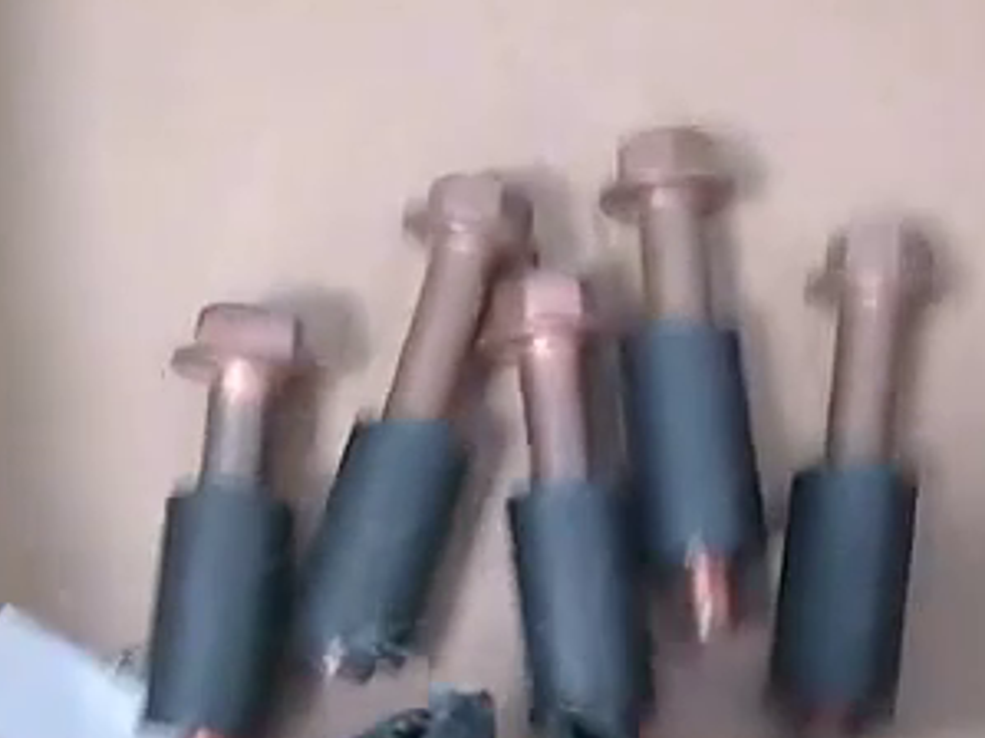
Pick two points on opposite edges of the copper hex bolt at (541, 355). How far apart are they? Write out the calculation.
Real size ≈ 3.1 cm
Edges: (541, 271), (541, 482)
Size in pixels = 482 − 271 = 211 px
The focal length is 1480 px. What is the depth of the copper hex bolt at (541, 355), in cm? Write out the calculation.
Depth = focal length × real size ÷ size in pixels = 1480 × 3.1 ÷ 211 = 21.7 cm
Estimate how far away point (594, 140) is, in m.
0.238
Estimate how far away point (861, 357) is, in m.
0.224
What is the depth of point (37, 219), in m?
0.231
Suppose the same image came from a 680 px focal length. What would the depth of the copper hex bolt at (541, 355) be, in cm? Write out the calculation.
Depth = focal length × real size ÷ size in pixels = 680 × 3.1 ÷ 211 = 10.0 cm
